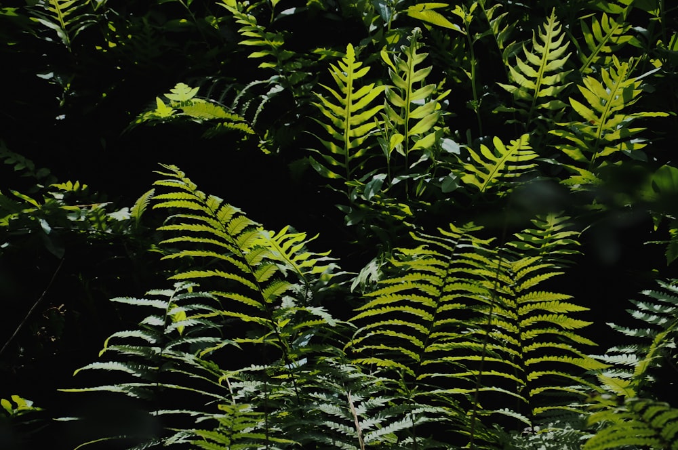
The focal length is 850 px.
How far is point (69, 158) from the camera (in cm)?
214.7
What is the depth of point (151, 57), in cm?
215.2
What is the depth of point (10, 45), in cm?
212.9
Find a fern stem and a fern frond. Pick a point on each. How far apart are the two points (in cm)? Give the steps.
Fern stem: pixel (474, 82), depth ~ 190.0 cm
Fern frond: pixel (410, 101), depth ~ 176.9 cm
Offset in the image plane ~ 16.5 cm
Depth offset = 190.0 - 176.9 = 13.1 cm
Straight-line distance = sqrt(offset in the image plane**2 + depth offset**2) = sqrt(16.5**2 + 13.1**2) = 21.1 cm
